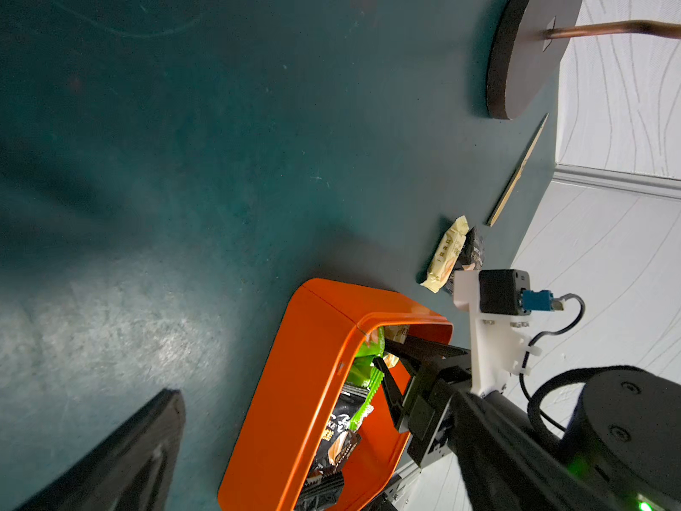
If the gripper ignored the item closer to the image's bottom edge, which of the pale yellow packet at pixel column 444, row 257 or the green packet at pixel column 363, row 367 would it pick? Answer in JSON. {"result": "the pale yellow packet"}
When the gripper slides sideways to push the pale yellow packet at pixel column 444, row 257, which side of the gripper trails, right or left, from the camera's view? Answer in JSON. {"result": "left"}
